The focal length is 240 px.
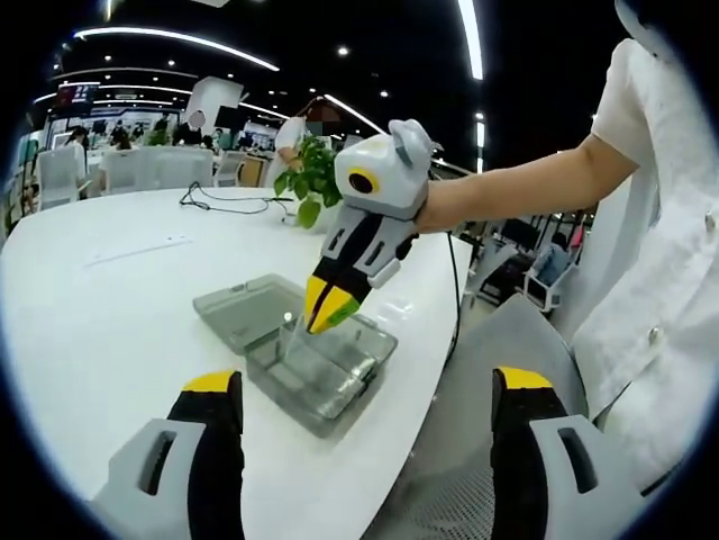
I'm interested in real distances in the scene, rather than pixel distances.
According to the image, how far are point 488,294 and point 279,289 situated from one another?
2954mm

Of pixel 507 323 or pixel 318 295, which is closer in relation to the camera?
pixel 318 295

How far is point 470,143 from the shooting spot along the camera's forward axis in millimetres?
4467

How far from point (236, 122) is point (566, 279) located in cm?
484.9

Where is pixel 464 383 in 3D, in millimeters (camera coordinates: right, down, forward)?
(146, 167, 296)

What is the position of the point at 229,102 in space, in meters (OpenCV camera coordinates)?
(-3.146, -3.866, 3.837)

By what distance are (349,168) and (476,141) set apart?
5468 mm

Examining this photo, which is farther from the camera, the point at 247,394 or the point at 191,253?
the point at 191,253

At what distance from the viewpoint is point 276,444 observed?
16.5cm

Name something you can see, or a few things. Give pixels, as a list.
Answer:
- box (338,394)

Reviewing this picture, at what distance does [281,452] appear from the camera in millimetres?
159

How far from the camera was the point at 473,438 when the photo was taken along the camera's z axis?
0.632 feet

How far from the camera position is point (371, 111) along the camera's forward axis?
4.60 m

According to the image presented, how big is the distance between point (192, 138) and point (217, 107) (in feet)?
6.72

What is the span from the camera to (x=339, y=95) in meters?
4.16

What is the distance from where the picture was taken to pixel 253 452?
0.15m

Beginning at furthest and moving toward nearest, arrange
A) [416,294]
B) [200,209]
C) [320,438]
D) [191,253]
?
[200,209] → [416,294] → [191,253] → [320,438]

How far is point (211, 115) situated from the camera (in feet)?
11.89
